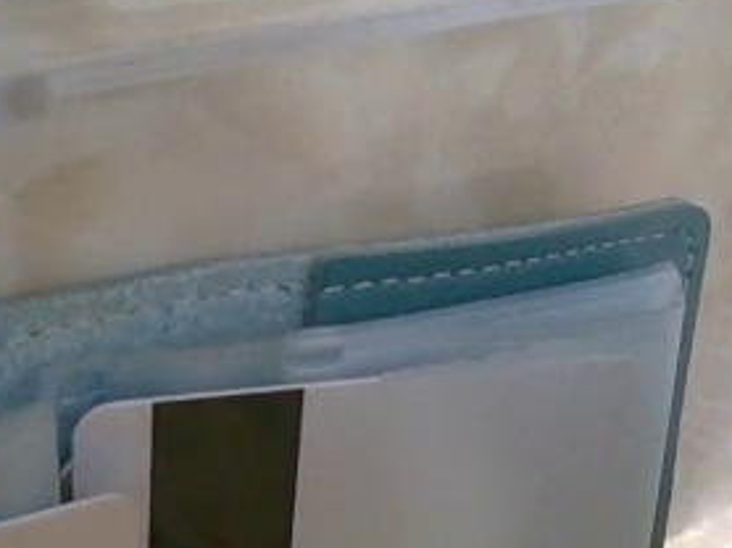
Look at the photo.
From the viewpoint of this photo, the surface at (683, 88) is 14 centimeters away.
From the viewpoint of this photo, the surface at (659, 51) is 13 centimeters away.
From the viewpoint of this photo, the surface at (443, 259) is 10 centimeters away.
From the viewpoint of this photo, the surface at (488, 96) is 11 centimeters away.
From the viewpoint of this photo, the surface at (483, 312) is 10 centimeters away.
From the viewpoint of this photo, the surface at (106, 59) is 8 centimeters away.
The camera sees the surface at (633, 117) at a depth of 13 centimeters.
